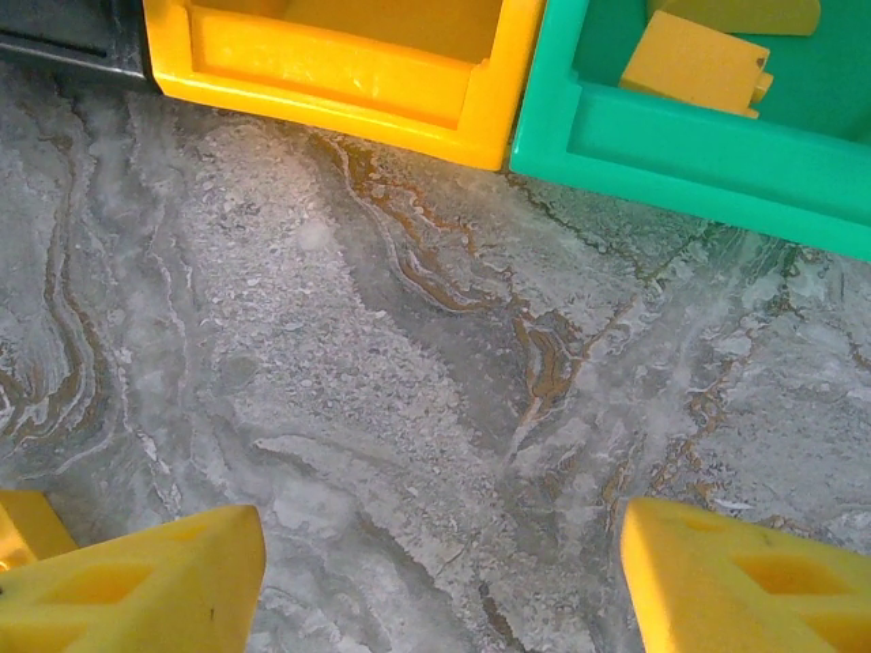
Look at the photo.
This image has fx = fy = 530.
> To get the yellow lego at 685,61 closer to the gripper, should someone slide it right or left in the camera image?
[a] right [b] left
b
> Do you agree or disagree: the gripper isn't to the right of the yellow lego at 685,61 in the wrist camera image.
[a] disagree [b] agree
b
